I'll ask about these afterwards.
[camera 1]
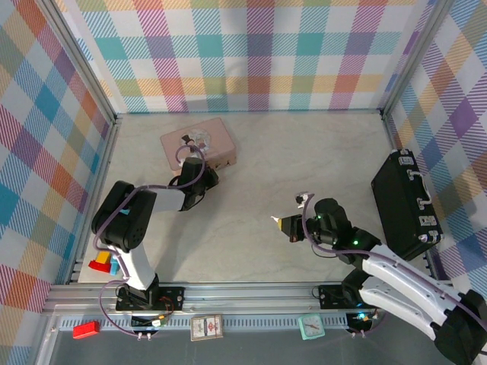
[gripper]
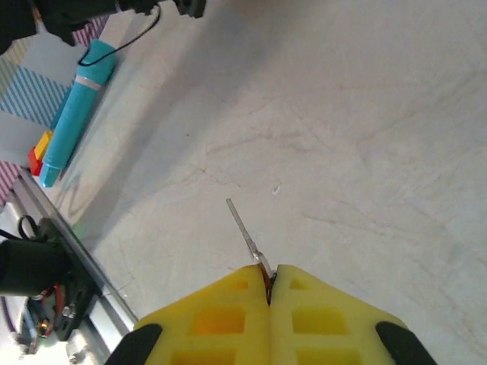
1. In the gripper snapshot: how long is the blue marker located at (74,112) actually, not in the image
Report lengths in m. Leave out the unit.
0.229
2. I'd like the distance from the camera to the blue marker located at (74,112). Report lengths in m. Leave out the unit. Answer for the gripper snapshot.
0.508
